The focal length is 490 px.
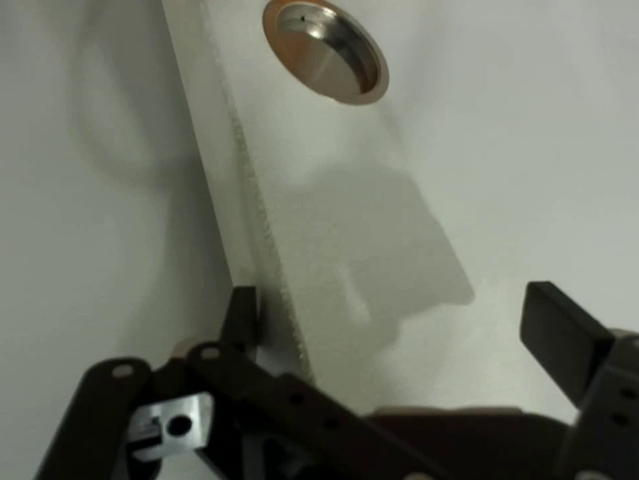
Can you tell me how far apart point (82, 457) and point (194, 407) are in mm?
34

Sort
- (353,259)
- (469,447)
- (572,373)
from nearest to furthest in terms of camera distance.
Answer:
(469,447) → (572,373) → (353,259)

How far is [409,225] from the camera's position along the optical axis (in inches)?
8.16

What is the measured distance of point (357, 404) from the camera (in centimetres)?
16.6

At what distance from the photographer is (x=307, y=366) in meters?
0.140

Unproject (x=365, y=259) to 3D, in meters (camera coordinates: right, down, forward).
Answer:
(0.018, 0.008, 0.191)

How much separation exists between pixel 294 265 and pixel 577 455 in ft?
0.372

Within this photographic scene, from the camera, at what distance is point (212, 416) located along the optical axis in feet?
0.373

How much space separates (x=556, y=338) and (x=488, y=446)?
2.59 inches

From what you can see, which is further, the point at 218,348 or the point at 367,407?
the point at 367,407

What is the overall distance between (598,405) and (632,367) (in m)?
0.026

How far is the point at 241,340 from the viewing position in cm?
12.4

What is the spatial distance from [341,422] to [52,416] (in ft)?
0.416

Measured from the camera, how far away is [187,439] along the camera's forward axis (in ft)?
0.375

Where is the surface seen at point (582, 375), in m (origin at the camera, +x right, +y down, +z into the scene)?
(0.068, 0.035, 0.131)

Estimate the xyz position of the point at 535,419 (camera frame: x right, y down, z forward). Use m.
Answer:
(0.041, 0.034, 0.095)

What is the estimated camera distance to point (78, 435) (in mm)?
85

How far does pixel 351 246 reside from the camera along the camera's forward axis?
19.0 centimetres

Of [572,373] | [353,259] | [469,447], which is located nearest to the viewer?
[469,447]

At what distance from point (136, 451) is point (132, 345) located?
0.087 meters

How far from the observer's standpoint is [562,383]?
0.138 meters

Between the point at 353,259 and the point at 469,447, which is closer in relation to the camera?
the point at 469,447
